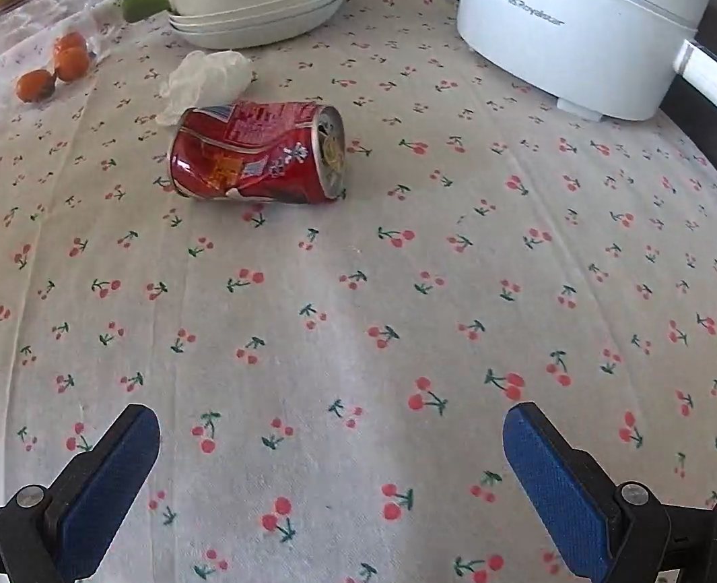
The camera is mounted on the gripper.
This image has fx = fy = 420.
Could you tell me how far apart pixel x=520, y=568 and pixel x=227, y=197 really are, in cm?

20.4 centimetres.

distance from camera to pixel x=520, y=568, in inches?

4.7 inches.

